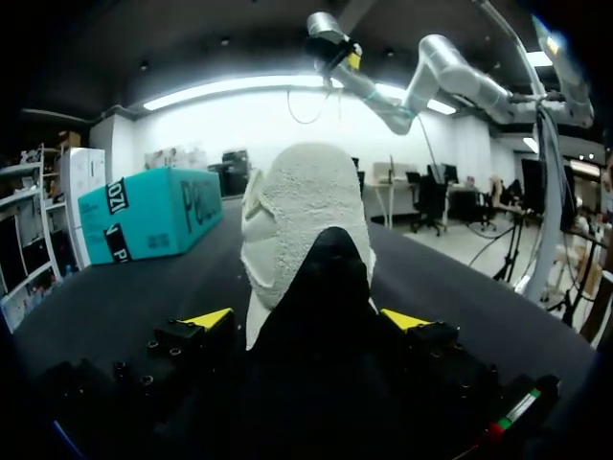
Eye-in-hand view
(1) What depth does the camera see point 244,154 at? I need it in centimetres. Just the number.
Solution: 257.1
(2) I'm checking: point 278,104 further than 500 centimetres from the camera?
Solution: no
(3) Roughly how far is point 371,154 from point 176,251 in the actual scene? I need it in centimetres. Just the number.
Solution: 356.4
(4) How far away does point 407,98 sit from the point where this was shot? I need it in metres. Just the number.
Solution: 0.592
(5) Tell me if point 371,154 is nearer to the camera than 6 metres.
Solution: yes
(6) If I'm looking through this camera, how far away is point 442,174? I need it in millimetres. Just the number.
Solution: 2237
